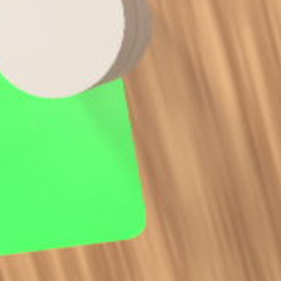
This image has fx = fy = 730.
Estimate depth: the cylinder at <64, 22>. No need to be exact. Tell me briefly. Roughly 9 inches from the viewpoint.
What's the depth to the spot at pixel <76, 76>? No need to be exact. Tell me briefly. That's 9 inches.
How far are the cylinder at <64, 22> and the spot at pixel <95, 143> from each other? No need to be exact. Tell me briefly. Roughly 3 inches in a straight line.
Depth of the spot at pixel <77, 153> from the viewer? No need to be exact. Tell me briefly. The camera is 12 inches from the spot at pixel <77, 153>.
